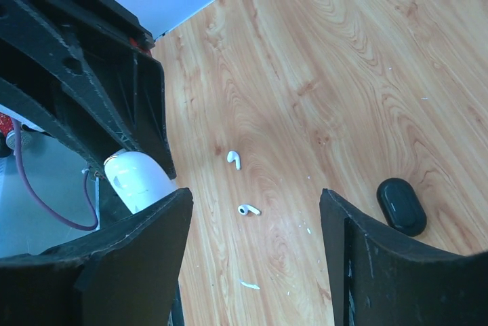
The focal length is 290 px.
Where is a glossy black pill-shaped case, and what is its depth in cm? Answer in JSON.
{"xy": [397, 198], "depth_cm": 31.6}
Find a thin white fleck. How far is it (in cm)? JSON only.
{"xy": [246, 284], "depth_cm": 38.1}
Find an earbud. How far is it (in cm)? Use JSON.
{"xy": [246, 207], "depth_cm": 41.2}
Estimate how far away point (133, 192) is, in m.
0.155
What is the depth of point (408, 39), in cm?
39.6
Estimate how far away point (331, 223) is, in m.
0.114
